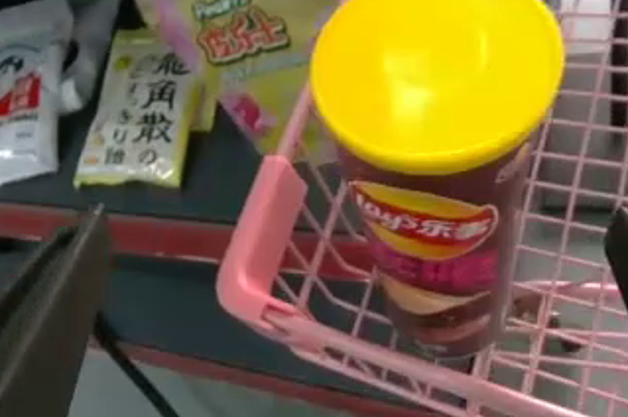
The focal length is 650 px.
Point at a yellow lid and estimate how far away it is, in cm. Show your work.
Position in the image: (438, 52)
Edge pixels: (312, 69), (562, 69)
Size in pixels = 562 − 312 = 250 px
True size ≈ 6.5 cm
Depth = focal length × true size ÷ size in pixels = 650 × 6.5 ÷ 250 = 16.9 cm
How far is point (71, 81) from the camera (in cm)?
69.7
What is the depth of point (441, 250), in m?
0.217
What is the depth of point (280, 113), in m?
0.516
